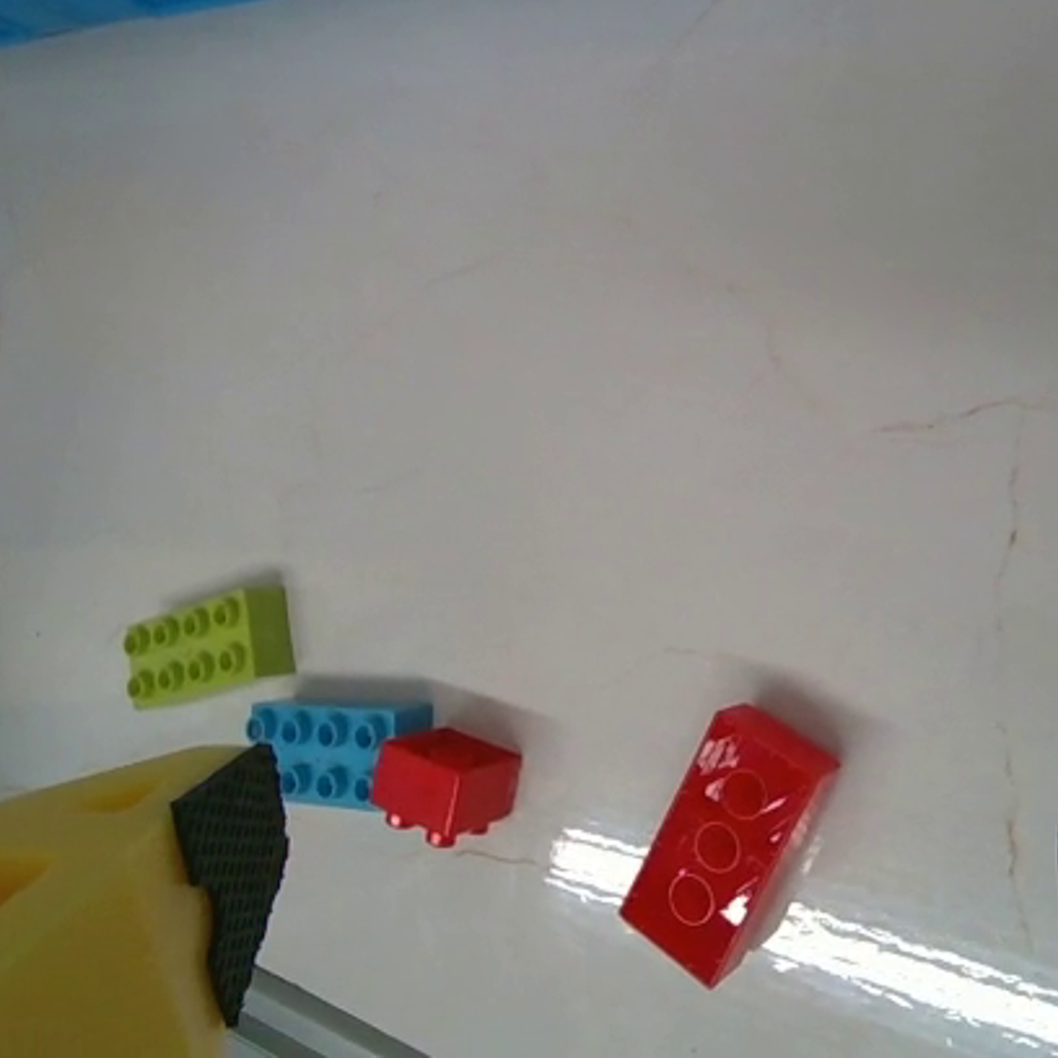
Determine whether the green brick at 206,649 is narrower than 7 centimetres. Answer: Yes.
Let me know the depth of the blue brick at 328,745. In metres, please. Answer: 0.326 metres.
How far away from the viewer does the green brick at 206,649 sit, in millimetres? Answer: 361 millimetres.
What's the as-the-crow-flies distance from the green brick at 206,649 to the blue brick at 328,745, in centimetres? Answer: 6.9 centimetres.
